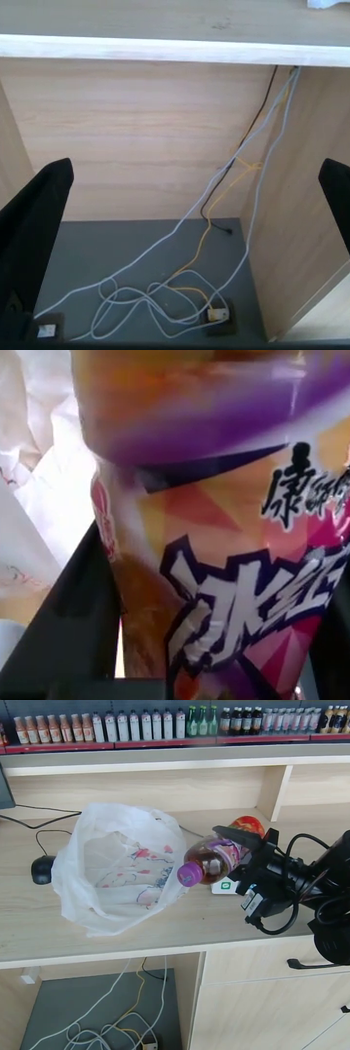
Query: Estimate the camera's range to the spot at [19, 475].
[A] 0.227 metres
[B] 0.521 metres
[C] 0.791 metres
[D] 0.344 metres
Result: D
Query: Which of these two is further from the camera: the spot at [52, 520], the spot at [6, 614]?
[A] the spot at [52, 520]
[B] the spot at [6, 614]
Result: A
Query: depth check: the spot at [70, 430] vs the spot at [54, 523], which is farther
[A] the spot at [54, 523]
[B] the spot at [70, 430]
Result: B
